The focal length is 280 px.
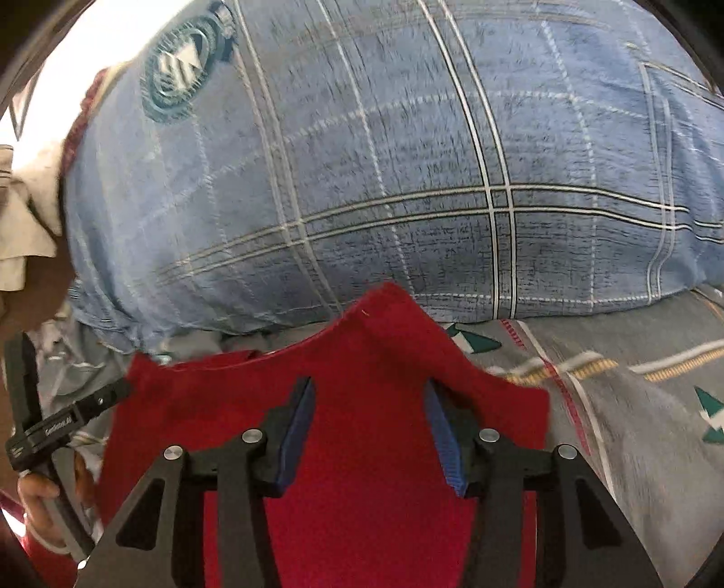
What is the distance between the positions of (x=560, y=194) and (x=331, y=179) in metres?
0.166

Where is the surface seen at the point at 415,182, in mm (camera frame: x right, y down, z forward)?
(33, -87, 175)

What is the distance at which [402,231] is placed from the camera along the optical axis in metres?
0.195

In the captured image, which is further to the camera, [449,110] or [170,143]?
[170,143]

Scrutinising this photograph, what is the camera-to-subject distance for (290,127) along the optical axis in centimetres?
17.6

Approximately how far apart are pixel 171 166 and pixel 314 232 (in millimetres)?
190

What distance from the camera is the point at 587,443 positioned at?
0.106 meters

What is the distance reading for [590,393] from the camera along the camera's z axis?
125mm

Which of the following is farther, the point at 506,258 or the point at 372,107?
the point at 506,258

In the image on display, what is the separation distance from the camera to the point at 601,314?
17.1 centimetres

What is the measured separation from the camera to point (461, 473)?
6.3 cm

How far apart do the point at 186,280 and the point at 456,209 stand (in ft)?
0.940

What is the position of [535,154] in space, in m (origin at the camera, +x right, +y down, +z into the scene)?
(0.112, -0.104, 0.140)

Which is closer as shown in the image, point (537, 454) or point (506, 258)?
point (537, 454)

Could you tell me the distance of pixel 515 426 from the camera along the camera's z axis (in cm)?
11.5

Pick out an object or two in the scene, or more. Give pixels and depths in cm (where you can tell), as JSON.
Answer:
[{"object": "grey sheet", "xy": [634, 407]}, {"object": "blue plaid pillow", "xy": [385, 158], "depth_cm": 17.2}, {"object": "garment", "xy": [362, 371]}]

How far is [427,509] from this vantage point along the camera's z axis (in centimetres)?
10.3

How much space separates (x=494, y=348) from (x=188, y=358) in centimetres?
32.0
